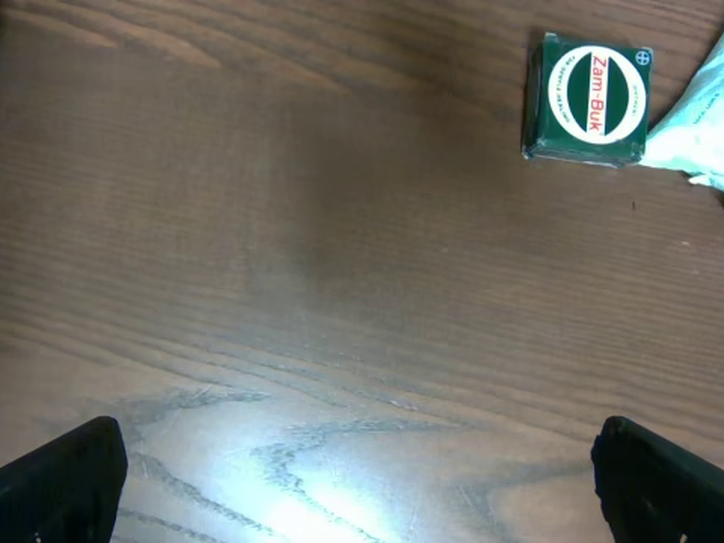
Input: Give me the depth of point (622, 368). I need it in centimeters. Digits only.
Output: 28.6
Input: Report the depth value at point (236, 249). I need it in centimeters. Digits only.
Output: 27.9
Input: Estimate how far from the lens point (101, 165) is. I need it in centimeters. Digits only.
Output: 27.8
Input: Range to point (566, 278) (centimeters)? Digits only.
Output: 28.8
